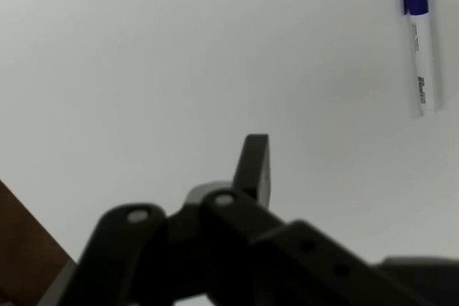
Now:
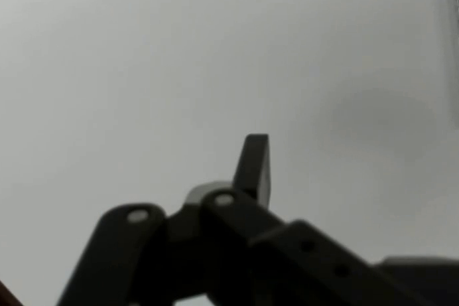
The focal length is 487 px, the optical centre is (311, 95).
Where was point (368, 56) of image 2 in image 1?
[351, 67]
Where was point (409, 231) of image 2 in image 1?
[379, 196]
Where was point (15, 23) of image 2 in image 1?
[84, 40]
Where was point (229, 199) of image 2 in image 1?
on the gripper
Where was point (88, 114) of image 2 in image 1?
[137, 109]
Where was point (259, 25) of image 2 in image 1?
[271, 44]
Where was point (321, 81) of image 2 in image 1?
[316, 85]
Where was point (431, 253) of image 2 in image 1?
[395, 213]
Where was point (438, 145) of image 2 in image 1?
[401, 132]
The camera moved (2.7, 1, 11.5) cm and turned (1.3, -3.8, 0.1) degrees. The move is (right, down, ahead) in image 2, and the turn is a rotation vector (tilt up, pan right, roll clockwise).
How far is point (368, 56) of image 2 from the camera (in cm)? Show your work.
Same point in image 1: (351, 67)
Lens distortion: small
Corrected for the turn = (351, 67) rotated by (-1.3, 3.8, -0.1) degrees = (384, 78)
Parallax in y = 78 - 56 = 22 px
Pixels from centre = 78 - 95 = -17 px
Depth = (focal length * move down - pixels from centre * move ahead) / parallax = (487 * 1 - (-17) * 11.5) / 22 = (487 - (-195.5)) / 22 = 682.5 / 22 = 31.0 cm
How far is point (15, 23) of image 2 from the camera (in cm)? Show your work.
Same point in image 1: (84, 40)
Lens distortion: small
Corrected for the turn = (84, 40) rotated by (-1.3, 3.8, -0.1) degrees = (123, 53)
Parallax in x = 123 - 15 = 108 px
Pixels from centre = 123 - 311 = -188 px
Depth = (focal length * move right - pixels from centre * move ahead) / parallax = (487 * 2.7 - (-188) * 11.5) / 108 = (1314.9 - (-2162)) / 108 = 3476.9 / 108 = 32.2 cm
